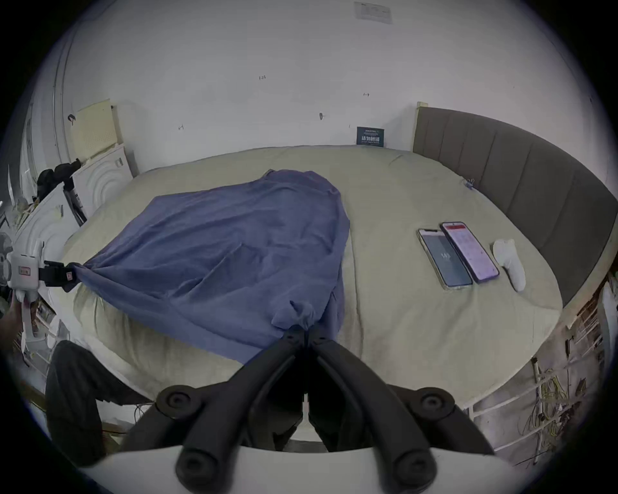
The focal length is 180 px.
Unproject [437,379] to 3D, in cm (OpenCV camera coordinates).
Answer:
(14.8, 15.3, 13.9)

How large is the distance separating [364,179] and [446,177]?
1.108 ft

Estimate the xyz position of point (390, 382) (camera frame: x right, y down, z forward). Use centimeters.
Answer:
(8.7, 14.6, 15.0)

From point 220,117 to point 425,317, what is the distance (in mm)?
1363

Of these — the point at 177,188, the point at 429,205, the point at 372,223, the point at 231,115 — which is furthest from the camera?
the point at 231,115

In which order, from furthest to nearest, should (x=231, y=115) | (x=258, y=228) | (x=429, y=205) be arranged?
(x=231, y=115), (x=429, y=205), (x=258, y=228)

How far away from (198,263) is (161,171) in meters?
1.24

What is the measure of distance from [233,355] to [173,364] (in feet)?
0.36

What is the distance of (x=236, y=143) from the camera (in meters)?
1.01

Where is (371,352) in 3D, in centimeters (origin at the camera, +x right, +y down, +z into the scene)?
(7.0, 12.0, 17.9)

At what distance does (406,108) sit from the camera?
817 mm

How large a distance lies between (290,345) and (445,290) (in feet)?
0.86

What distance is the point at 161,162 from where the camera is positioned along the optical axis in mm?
1048

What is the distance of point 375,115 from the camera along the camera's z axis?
0.88 meters

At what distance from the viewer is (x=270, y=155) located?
811 millimetres

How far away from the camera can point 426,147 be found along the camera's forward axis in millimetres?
743

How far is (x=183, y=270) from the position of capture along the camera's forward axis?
225mm

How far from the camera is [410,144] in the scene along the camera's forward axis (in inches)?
38.03

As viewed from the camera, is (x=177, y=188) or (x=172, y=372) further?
(x=177, y=188)

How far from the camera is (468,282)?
0.23m

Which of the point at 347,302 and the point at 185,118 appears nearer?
the point at 347,302

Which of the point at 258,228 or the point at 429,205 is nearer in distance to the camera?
the point at 258,228

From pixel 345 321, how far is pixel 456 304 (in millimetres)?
174
